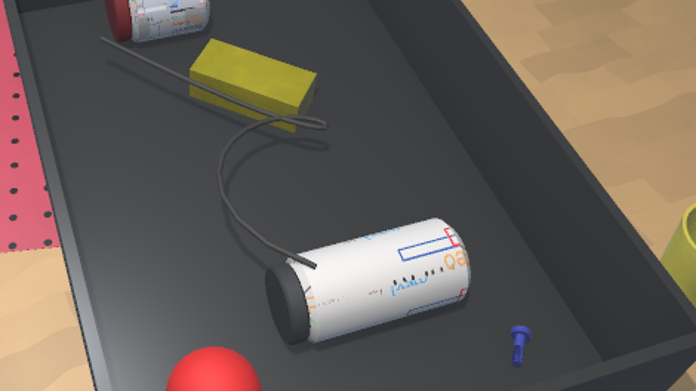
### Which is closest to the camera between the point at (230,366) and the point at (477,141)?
The point at (230,366).

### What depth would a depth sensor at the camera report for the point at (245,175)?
78.5 cm.

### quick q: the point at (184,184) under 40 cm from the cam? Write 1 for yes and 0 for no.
0

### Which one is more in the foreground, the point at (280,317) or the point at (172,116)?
The point at (280,317).

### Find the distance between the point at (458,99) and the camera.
83.1 cm.

